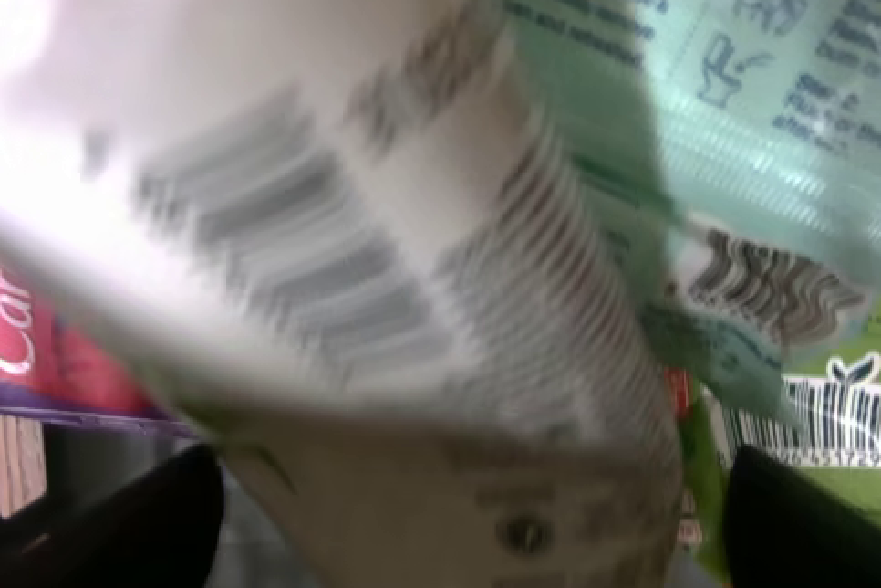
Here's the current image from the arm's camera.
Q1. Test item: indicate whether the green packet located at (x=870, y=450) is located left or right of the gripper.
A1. Right.

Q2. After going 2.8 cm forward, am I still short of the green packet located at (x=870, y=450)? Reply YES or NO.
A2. NO.

